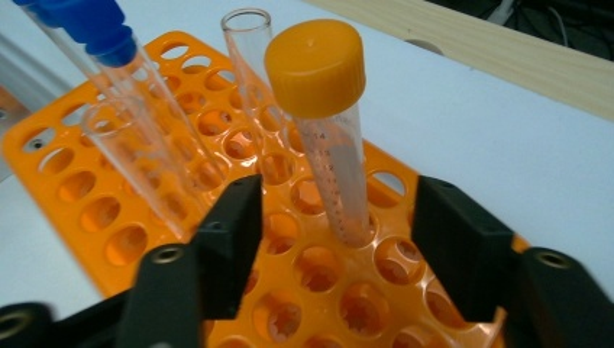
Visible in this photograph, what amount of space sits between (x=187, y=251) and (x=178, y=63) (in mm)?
160

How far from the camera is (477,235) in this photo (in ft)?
0.22

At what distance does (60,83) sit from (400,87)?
0.28m

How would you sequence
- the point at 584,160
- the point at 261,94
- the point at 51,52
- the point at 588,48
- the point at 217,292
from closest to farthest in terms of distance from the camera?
the point at 217,292, the point at 261,94, the point at 584,160, the point at 51,52, the point at 588,48

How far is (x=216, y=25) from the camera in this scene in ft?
0.96

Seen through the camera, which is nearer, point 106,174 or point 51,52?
point 106,174

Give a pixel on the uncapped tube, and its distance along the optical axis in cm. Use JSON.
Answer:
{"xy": [249, 65], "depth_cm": 10.1}

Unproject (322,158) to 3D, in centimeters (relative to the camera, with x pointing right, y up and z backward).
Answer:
(0.4, 0.4, -8.4)

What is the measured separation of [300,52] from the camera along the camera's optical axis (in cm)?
6.4

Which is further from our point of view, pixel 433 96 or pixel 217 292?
pixel 433 96

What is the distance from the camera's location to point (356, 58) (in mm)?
63

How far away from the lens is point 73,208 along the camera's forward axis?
0.14m

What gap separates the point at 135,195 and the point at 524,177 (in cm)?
21.4

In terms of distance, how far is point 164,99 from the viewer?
0.358 ft

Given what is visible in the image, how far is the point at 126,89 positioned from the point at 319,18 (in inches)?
9.08

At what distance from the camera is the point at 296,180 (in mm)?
142

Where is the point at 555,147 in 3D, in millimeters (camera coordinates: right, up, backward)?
(157, 17, -197)

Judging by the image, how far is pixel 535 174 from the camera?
188mm
